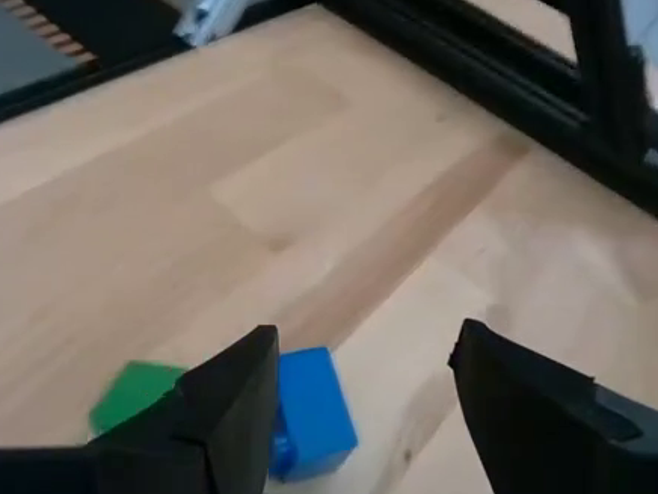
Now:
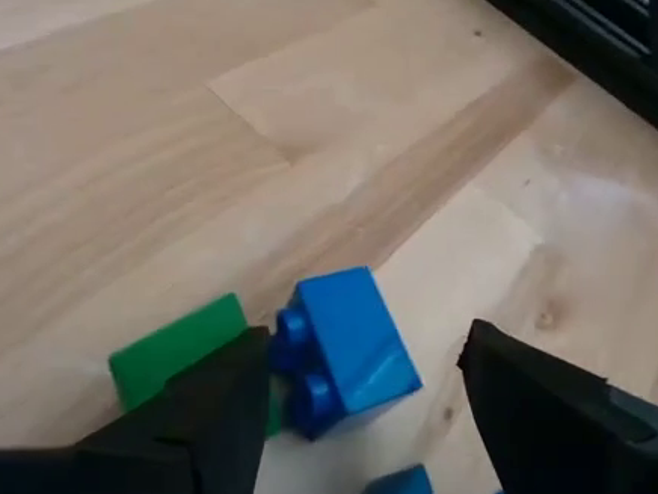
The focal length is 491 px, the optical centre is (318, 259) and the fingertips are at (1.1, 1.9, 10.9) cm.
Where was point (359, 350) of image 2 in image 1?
[314, 414]
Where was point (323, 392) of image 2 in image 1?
[283, 444]
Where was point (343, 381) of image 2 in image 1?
[299, 437]
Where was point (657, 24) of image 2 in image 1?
[590, 91]
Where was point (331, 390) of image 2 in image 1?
[289, 443]
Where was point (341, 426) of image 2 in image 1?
[305, 472]
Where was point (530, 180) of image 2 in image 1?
[484, 249]
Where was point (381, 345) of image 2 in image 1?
[331, 411]
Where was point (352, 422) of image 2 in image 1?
[314, 469]
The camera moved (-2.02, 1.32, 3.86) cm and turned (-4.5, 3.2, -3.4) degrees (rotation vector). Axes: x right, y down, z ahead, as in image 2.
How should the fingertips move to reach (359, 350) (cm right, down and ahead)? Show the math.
Same point in image 1: (314, 414)
Lens distortion: small
Without the rotation = (314, 414) rotated by (4.5, -3.2, 3.4) degrees = (279, 372)
Shift in x = 279 - 359 = -80 px
Pixels from centre = 279 - 318 = -39 px
Depth = (focal length × move right - pixels from centre × move ahead) / shift = (491 × (-2.02) - (-39) × 3.86) / (-80) = (-991.82 - (-150.54)) / (-80) = -841.28 / (-80) = 10.5 cm
Right of the camera = (x - centre x) × depth / focal length = (359 - 318) × 10.5 / 491 = 0.9 cm
Down from the camera = (y - centre y) × depth / focal length = (350 - 259) × 10.5 / 491 = 1.9 cm
Offset = (right, down, depth) - fingertips = (0.9, 1.9, 10.5) - (1.1, 1.9, 10.9) = (-0.2, 0.0, -0.4) cm
Would closing now pinch that exact spot? yes
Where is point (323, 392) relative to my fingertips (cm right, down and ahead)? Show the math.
Same point in image 1: (283, 444)
Lens distortion: small
Without the rotation = (283, 444) rotated by (4.5, -3.2, 3.4) degrees = (247, 399)
Shift in x = 247 - 323 = -76 px
Pixels from centre = 247 - 318 = -71 px
Depth = (focal length × move right - pixels from centre × move ahead) / shift = (491 × (-2.02) - (-71) × 3.86) / (-76) = (-991.82 - (-274.06)) / (-76) = -717.76 / (-76) = 9.4 cm
Right of the camera = (x - centre x) × depth / focal length = (323 - 318) × 9.4 / 491 = 0.1 cm
Down from the camera = (y - centre y) × depth / focal length = (392 - 259) × 9.4 / 491 = 2.5 cm
Offset = (right, down, depth) - fingertips = (0.1, 2.5, 9.4) - (1.1, 1.9, 10.9) = (-1.0, 0.6, -1.5) cm
Would closing now pinch that exact spot? yes
